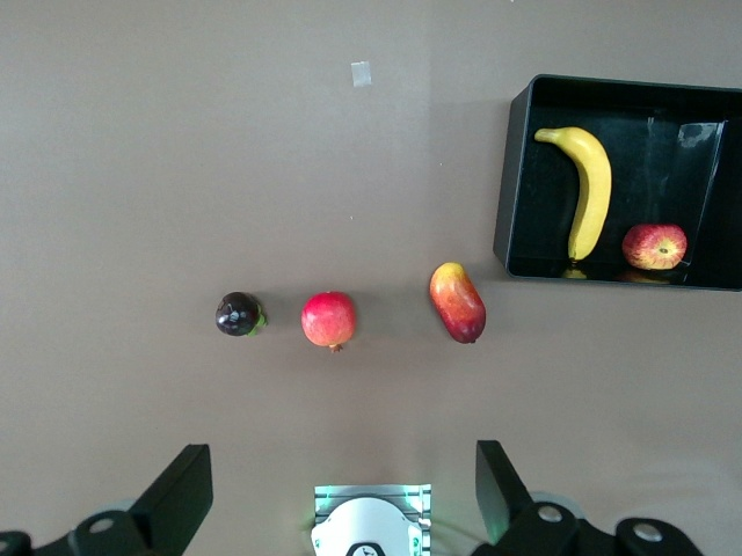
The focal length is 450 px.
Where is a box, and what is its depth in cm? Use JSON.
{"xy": [516, 174], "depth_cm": 55.7}
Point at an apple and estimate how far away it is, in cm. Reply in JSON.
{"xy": [654, 247], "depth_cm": 59.7}
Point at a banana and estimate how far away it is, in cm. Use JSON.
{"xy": [588, 190], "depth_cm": 60.5}
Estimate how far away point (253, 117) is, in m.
0.608
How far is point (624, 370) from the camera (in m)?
0.708
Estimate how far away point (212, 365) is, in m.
0.696
